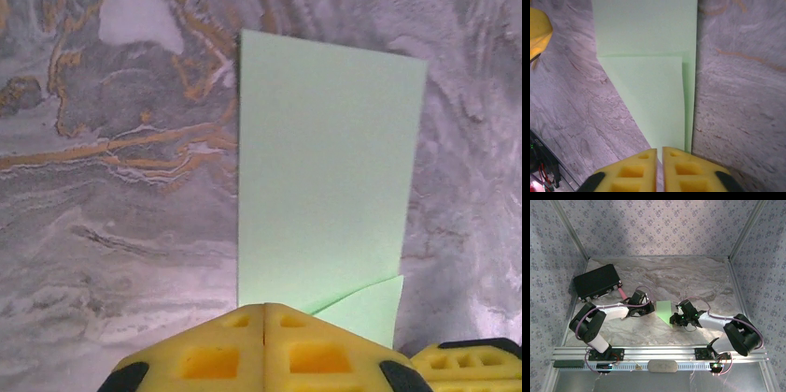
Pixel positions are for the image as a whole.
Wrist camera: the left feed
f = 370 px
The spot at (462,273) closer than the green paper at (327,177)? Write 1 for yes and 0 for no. 0
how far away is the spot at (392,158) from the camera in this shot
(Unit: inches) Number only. 6.8
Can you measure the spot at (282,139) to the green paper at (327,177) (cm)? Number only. 2.9
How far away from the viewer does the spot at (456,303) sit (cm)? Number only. 26.0
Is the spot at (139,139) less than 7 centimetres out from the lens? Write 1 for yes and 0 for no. 0
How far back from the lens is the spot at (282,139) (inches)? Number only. 4.9
